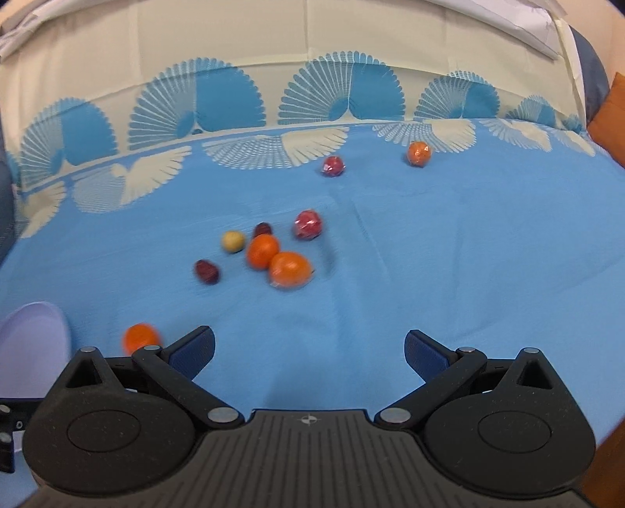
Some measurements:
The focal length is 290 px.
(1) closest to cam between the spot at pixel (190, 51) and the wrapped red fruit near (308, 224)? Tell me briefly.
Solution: The wrapped red fruit near (308, 224) is nearer.
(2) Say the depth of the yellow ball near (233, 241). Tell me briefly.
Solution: 0.315 m.
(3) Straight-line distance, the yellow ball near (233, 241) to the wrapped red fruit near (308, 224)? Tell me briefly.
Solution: Somewhere around 0.084 m.
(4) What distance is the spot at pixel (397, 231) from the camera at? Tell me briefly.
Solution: 0.331 m.
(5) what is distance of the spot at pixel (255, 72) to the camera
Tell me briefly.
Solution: It's 0.457 m away.
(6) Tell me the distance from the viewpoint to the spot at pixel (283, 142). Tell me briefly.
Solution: Somewhere near 0.496 m.
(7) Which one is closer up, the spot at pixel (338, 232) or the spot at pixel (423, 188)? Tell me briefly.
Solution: The spot at pixel (338, 232), I think.
